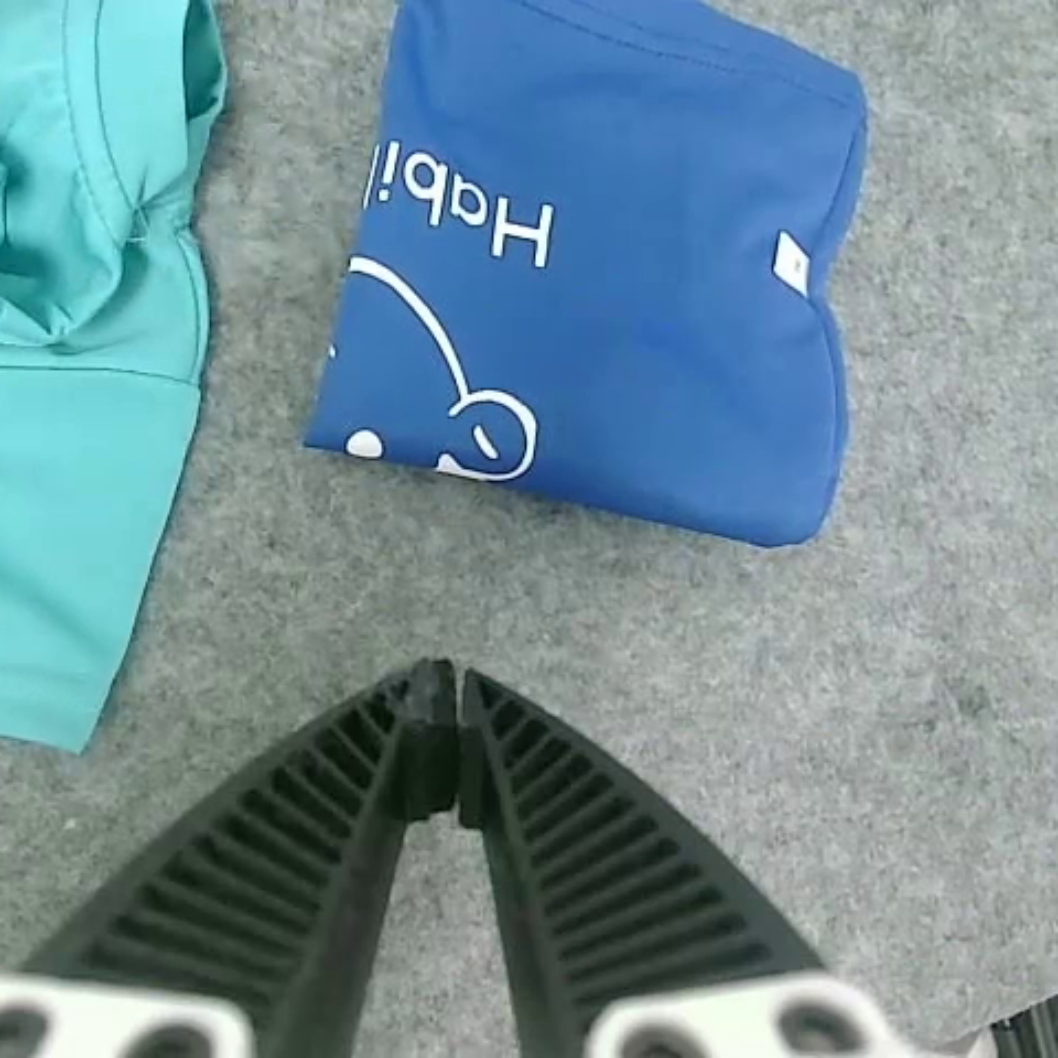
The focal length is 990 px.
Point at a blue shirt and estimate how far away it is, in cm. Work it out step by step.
Position in the image: (609, 285)
Edges: (365, 195), (826, 294)
Size in the image = √((826 − 365)² + (294 − 195)²) = 472 px
True size ≈ 14.3 cm
Depth = focal length × true size ÷ size in the image = 990 × 14.3 ÷ 472 = 30.0 cm
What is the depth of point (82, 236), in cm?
25.2
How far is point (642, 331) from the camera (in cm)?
29.2
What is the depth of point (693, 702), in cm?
31.0
